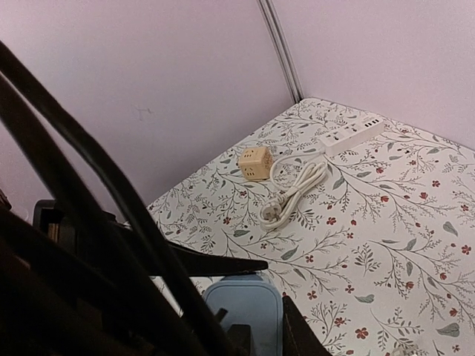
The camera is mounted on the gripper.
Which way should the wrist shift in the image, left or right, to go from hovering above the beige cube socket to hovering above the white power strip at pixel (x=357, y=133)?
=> Right.
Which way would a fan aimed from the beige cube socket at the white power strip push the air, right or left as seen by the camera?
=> Right.
